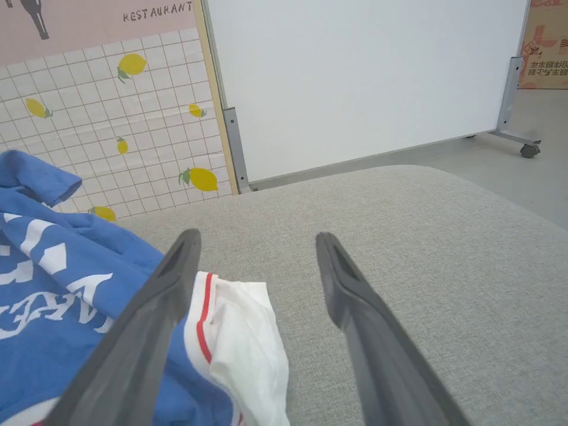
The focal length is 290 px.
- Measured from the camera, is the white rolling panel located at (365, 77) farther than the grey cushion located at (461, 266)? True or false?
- true
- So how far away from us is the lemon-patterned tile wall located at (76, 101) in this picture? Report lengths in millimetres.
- around 644 millimetres
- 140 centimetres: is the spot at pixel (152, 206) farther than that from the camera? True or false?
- false
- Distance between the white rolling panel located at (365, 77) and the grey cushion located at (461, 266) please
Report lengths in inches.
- around 34.1 inches
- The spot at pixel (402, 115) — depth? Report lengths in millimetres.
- around 1074 millimetres
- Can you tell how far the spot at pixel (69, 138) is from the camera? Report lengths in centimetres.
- around 67.8 centimetres
